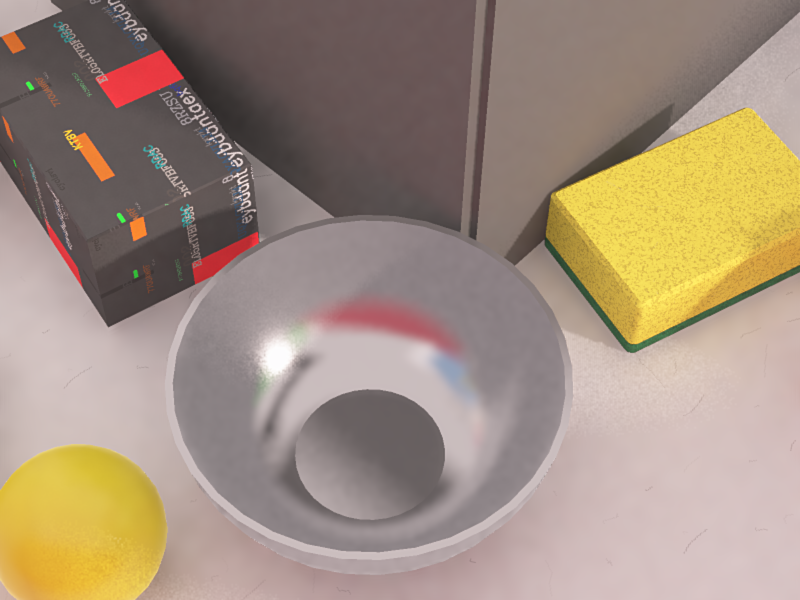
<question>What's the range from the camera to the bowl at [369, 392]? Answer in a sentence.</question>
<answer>Measured from the camera, the bowl at [369, 392] is 0.672 metres away.</answer>
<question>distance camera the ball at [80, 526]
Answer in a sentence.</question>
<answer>From the viewpoint of this photo, the ball at [80, 526] is 0.568 metres away.</answer>
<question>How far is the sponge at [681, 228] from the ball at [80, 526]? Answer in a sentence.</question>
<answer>In the real scene, the sponge at [681, 228] and the ball at [80, 526] are separated by 0.286 metres, point to point.</answer>
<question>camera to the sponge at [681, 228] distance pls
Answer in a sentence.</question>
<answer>The sponge at [681, 228] sits 0.684 metres from the camera.</answer>
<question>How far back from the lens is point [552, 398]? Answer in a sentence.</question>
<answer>The estimated depth of point [552, 398] from the camera is 0.621 metres.</answer>
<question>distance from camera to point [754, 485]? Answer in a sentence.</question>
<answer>The image puts point [754, 485] at a depth of 0.653 metres.</answer>
